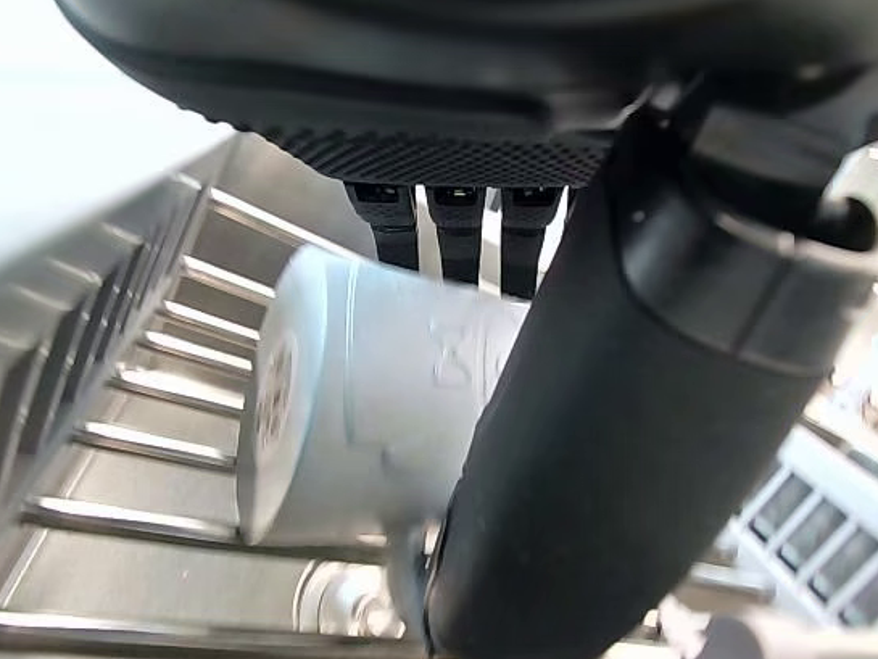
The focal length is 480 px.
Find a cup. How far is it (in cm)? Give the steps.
Location: (352, 395)
Edges: (337, 541), (406, 273)
Span in the image = √((406 - 337)² + (541 - 273)²) = 277 px
Actual span ≈ 5.5 cm
Distance = focal length · actual span / span in the image = 480 · 5.5 / 277 = 9.5 cm
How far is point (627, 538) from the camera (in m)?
0.059
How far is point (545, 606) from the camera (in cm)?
6.7
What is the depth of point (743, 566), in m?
0.279
